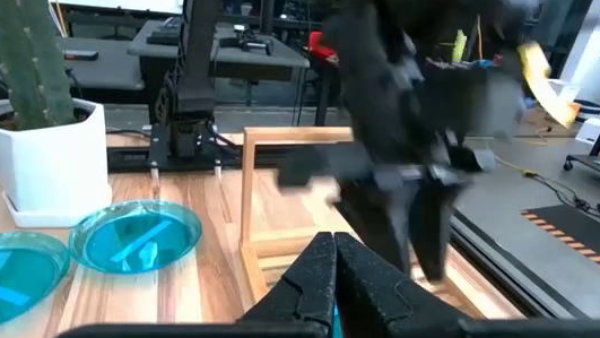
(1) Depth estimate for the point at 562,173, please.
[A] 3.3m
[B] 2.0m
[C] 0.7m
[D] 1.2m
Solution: A
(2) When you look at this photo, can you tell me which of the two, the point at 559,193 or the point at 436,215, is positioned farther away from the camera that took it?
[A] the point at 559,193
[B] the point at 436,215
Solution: A
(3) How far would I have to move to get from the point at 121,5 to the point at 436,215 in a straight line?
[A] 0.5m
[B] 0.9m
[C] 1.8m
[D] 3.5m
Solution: D
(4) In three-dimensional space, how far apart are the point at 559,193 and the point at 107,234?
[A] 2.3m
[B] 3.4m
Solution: B
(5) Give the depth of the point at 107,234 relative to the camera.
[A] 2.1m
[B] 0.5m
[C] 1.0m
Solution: B
